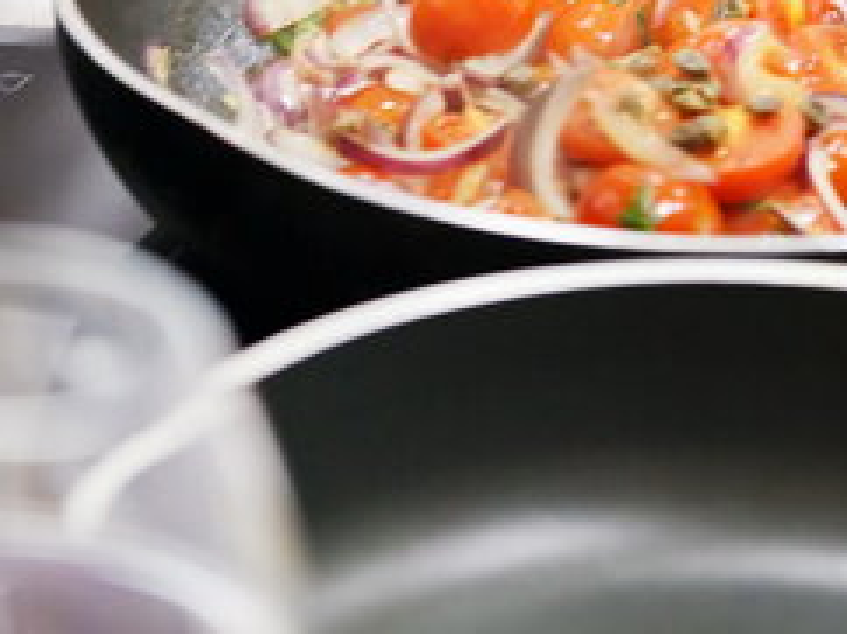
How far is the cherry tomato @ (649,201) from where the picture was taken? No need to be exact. It's about 113 cm away.
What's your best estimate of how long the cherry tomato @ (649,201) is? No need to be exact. close to 3 cm
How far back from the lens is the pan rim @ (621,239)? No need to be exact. Somewhere near 109 cm.
